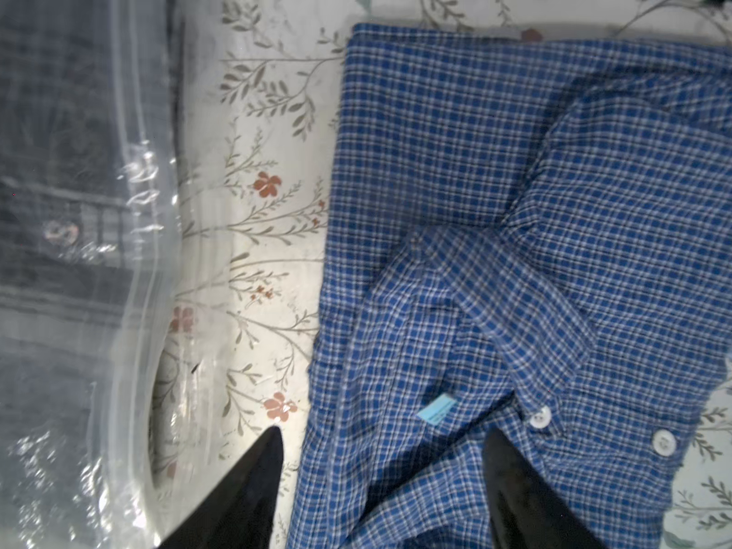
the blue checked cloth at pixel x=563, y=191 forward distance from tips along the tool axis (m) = 0.090
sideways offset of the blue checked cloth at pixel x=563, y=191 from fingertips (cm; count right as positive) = 8.4
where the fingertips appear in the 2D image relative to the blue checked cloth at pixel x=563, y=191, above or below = below
